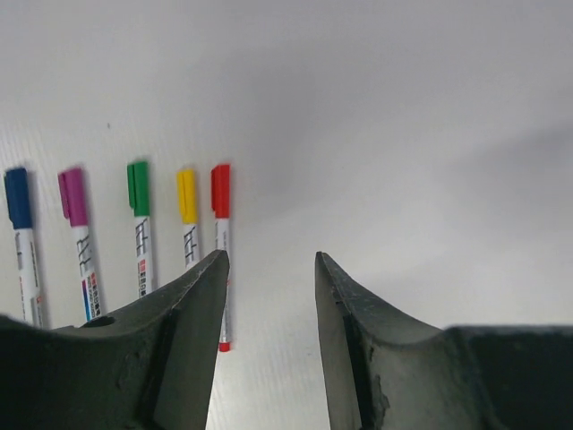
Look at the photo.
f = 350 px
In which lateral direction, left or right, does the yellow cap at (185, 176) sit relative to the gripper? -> left
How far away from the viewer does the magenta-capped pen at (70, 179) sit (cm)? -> 24.1
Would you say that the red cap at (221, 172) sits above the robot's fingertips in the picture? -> yes
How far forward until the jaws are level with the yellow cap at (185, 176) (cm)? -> 10.8
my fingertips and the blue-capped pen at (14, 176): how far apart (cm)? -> 20.8
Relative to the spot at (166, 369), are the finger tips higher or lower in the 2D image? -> higher
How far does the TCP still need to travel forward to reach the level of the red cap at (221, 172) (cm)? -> 11.6
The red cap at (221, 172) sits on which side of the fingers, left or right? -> left
